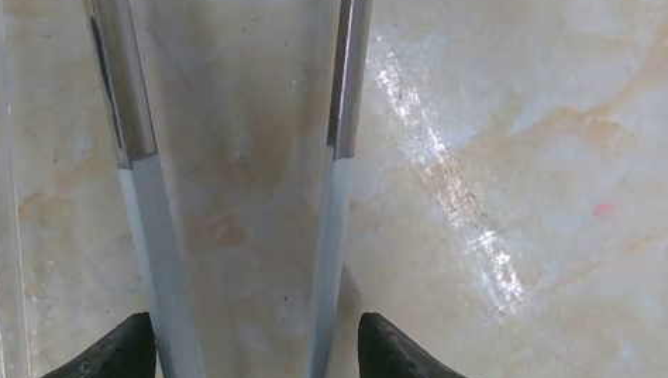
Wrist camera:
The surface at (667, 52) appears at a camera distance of 6.0 inches.
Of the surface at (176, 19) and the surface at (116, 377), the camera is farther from the surface at (176, 19).
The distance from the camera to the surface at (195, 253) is 5.9 inches.
